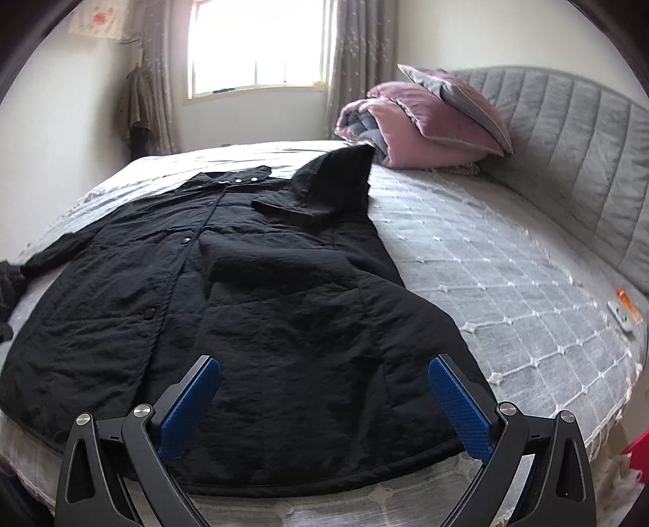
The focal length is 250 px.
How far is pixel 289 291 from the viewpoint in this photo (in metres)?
0.250

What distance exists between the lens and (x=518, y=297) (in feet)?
0.973

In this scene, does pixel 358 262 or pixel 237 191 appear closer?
pixel 358 262

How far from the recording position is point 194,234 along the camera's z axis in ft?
1.165

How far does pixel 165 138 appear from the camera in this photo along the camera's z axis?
184.7 centimetres

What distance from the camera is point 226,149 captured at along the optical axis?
1.165 m

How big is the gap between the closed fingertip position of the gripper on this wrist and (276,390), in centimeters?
6.9

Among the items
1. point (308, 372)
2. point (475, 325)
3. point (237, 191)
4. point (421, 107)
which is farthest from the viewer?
point (421, 107)

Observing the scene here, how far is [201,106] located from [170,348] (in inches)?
108.30

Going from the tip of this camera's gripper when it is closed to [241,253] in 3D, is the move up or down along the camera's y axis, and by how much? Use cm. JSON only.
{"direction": "up", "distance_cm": 7.3}

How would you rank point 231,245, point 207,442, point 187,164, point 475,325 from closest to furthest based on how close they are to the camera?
point 207,442, point 475,325, point 231,245, point 187,164

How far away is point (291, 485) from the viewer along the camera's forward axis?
4.63 inches

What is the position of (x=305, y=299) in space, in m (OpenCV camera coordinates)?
(-0.020, 0.015, 0.240)

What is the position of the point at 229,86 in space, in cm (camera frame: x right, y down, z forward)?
(-100.0, -204.4, 185.5)

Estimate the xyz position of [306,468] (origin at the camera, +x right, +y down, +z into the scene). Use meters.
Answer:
(-0.013, 0.116, 0.127)

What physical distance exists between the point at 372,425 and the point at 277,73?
2.900 meters

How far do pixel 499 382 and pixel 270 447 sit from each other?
0.236 m

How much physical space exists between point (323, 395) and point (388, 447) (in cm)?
6.1

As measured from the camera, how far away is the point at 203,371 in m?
0.092

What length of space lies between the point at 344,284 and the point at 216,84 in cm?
282.8

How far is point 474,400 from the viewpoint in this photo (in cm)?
7.2

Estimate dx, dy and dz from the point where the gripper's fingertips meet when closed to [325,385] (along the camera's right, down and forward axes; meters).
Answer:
(-0.002, 0.038, 0.045)

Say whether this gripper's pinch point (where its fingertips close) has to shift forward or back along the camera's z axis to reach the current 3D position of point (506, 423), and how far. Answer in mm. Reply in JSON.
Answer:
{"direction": "back", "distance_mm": 73}

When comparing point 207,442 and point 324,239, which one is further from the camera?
point 324,239

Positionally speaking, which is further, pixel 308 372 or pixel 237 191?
pixel 237 191

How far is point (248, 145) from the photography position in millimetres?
1253

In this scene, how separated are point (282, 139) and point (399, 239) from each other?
95.63 inches
